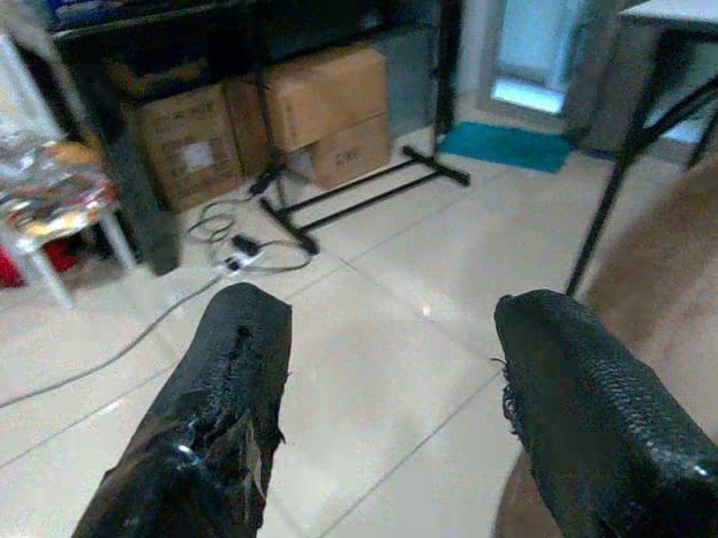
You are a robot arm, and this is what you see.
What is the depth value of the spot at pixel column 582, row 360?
Roughly 7.0 cm from the viewpoint.
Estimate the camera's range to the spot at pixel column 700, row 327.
Depth: 41.7 cm.
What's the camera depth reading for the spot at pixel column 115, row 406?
Approximately 105.5 cm.
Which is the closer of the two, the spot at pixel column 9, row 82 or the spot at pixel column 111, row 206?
It looks like the spot at pixel column 111, row 206 is nearer.
